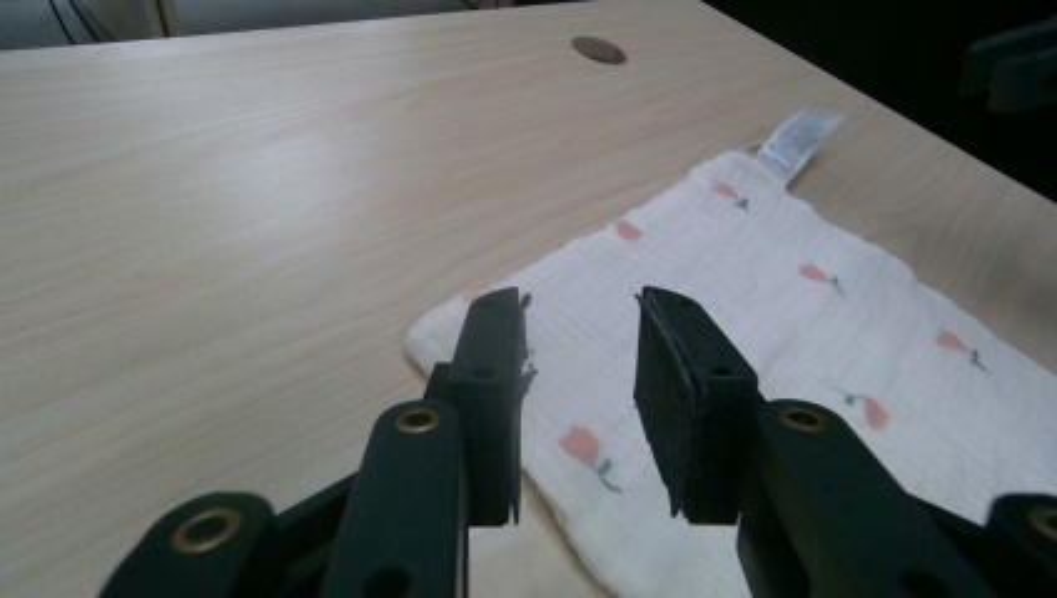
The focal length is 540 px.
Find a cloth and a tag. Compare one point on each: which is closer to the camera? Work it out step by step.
Cloth: pixel (856, 342), depth: about 28.0 cm
Tag: pixel (784, 155), depth: about 39.9 cm
Compare the depths: 28.0 < 39.9
Answer: cloth
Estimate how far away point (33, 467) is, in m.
0.16
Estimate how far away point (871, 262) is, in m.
0.33
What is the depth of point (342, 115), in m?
0.31
